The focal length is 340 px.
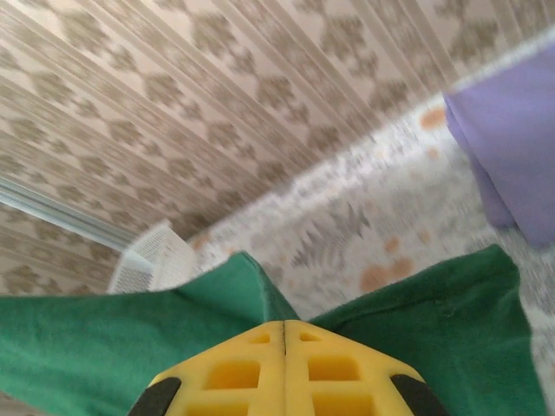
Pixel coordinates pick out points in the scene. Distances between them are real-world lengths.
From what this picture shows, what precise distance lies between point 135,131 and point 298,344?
0.68 meters

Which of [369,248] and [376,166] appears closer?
[369,248]

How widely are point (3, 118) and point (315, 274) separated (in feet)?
2.17

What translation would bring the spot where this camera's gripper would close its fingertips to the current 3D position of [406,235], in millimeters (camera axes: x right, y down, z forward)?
(168, 1, 360)

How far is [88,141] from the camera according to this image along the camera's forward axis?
0.69 meters

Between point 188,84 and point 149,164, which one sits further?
point 149,164

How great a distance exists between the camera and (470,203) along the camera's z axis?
1.349 feet

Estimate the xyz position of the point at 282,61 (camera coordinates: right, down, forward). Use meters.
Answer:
(0.003, -0.233, 0.535)

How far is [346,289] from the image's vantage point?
481mm

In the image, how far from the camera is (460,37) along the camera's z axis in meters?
0.49

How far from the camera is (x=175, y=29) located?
50.0 centimetres

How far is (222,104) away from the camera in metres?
0.60

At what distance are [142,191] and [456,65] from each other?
27.26 inches

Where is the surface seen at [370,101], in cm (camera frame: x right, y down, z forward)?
(15.8, -18.4, 58.7)

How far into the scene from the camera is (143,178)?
2.533ft

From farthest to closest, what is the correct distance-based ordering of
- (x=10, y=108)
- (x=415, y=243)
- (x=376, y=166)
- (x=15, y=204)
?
(x=15, y=204) > (x=10, y=108) > (x=376, y=166) > (x=415, y=243)

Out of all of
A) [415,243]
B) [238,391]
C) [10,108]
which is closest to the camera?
[238,391]

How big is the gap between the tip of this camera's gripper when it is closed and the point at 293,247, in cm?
50.9

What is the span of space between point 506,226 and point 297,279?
308mm

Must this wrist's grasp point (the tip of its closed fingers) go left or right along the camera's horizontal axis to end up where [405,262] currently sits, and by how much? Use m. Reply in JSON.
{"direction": "right", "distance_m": 0.161}

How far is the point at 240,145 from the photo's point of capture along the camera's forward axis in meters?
0.68

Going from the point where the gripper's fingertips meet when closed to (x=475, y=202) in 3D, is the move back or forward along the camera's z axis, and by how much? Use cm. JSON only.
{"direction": "forward", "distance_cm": 31.4}

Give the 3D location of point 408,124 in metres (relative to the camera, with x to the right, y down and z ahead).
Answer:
(0.207, -0.135, 0.545)

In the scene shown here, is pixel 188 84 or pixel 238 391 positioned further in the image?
pixel 188 84

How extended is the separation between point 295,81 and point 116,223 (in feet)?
2.11

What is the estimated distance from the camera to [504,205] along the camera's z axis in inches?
14.33

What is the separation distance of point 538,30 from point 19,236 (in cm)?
107.7
